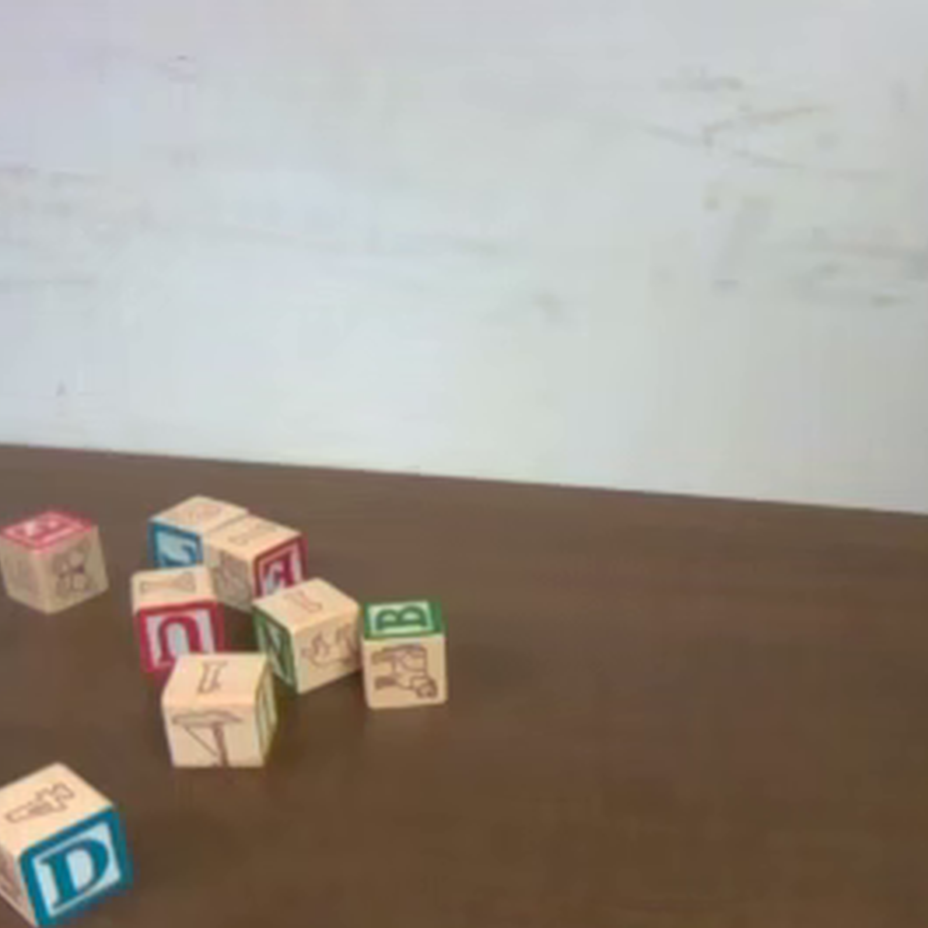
Imagine wiping the image blank with a sideways stroke beginning at the left border. Does the pale tan-marked cube located at <218, 712> vanish ahead of the centre point?

yes

After spinning the image half a turn, is the pale tan-marked cube located at <218, 712> on the left-hand side?

no

